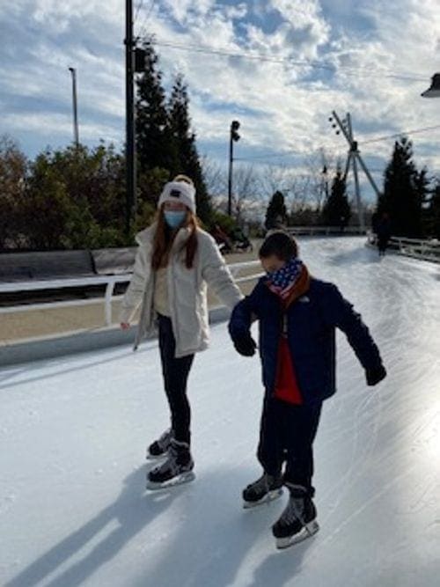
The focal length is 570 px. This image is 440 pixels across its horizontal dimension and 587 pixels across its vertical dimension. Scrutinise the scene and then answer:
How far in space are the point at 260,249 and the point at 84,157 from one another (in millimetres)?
10298

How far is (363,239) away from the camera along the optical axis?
33.9m

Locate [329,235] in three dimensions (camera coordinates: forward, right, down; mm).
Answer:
(40469, 7802, -4136)

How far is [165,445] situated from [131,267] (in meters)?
6.85

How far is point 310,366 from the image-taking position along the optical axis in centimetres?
265

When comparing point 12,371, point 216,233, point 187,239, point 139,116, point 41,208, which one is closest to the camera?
point 187,239

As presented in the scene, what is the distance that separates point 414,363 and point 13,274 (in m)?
5.67

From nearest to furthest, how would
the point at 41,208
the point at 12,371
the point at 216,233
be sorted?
the point at 12,371
the point at 41,208
the point at 216,233

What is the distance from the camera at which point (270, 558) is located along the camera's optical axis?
2594mm

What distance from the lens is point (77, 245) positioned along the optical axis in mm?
10586

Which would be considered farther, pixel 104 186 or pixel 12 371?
pixel 104 186

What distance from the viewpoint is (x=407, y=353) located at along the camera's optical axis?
255 inches

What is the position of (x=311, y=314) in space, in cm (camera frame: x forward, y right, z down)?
(259, 42, 10)

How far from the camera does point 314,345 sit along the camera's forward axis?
8.65ft

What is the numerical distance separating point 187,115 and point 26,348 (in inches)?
896

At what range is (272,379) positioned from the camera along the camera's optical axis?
2.76m

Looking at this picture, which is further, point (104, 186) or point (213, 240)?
point (104, 186)

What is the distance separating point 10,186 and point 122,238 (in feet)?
8.29

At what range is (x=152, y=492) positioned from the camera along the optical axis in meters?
3.20

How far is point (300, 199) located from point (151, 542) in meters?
66.4

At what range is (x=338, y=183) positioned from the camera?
44.3m

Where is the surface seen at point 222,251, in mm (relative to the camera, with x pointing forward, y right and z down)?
(18219, 71, -1354)

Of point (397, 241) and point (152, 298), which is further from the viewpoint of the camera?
point (397, 241)
